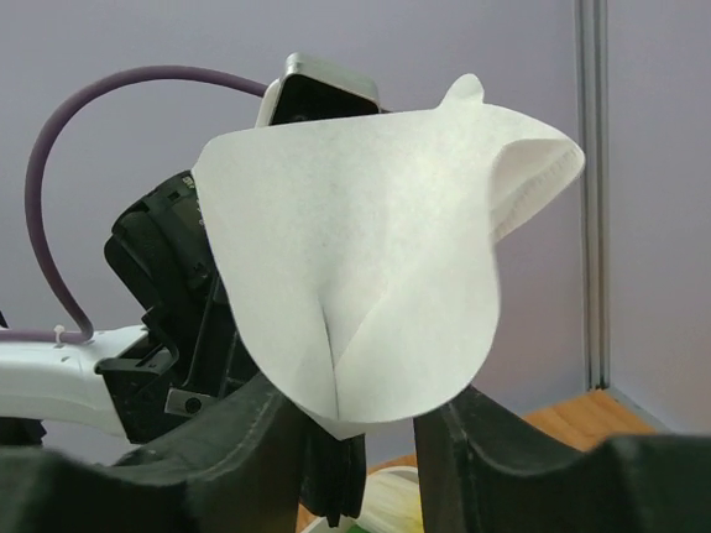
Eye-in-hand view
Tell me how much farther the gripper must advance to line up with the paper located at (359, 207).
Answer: Still 0.4 in.
